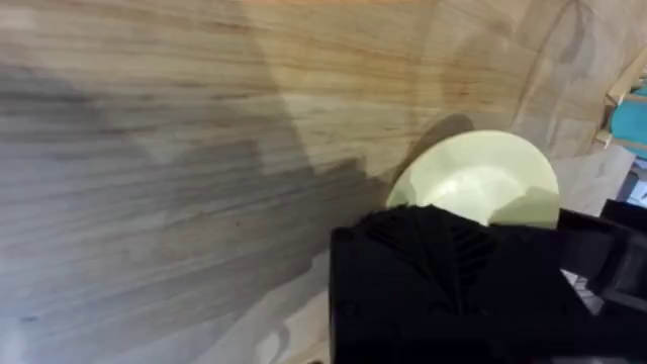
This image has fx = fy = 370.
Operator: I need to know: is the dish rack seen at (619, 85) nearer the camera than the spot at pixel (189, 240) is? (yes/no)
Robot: No
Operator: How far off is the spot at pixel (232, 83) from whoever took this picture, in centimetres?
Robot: I'd estimate 11.6 cm.
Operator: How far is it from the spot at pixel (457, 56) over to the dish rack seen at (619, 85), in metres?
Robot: My estimate is 0.392 m.
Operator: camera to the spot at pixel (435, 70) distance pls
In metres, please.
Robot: About 0.188 m from the camera.
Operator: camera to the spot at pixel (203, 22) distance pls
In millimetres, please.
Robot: Around 104 mm.
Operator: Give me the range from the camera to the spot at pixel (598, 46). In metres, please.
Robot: Maybe 0.357 m.
